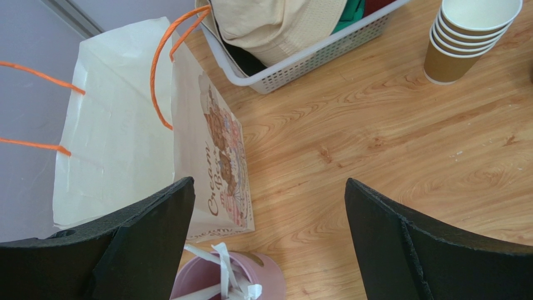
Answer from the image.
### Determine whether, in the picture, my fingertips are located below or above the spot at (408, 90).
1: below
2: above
1

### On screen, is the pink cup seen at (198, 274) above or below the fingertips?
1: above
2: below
2

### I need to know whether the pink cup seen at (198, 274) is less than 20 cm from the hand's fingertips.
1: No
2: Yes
1

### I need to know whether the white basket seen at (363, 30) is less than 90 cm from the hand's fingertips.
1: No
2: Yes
2

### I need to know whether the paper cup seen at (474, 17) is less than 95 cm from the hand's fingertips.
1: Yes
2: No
1

